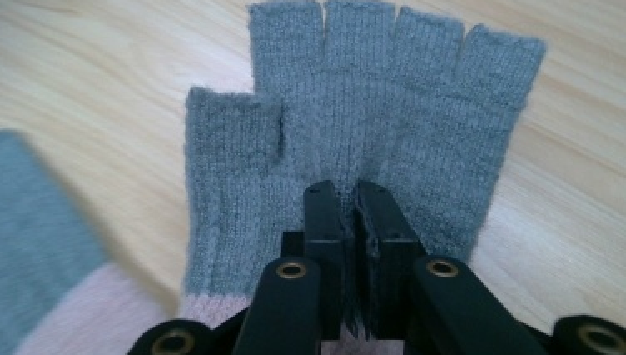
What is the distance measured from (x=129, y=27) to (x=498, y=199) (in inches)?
9.04

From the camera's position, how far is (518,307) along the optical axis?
6.36 inches

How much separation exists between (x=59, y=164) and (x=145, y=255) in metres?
0.072

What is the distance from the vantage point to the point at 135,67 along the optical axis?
0.683 feet

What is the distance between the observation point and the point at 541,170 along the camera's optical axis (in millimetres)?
183

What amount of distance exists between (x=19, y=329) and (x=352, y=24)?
19.2 centimetres

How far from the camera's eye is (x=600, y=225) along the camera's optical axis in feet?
0.569

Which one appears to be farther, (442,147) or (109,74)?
(109,74)

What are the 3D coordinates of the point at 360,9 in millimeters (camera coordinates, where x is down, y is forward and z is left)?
(-59, 128, -17)

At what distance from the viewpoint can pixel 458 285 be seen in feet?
0.208

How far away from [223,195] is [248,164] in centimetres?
1.3

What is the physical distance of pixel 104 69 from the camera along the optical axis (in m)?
0.208

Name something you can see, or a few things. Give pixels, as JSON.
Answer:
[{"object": "grey fingerless glove", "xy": [360, 127]}]

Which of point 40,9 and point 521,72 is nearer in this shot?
point 521,72

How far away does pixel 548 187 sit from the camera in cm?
18.0

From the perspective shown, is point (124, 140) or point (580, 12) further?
point (580, 12)

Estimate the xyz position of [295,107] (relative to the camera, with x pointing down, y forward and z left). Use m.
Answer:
(-0.023, 0.121, 0.006)

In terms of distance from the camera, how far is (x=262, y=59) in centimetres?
12.8
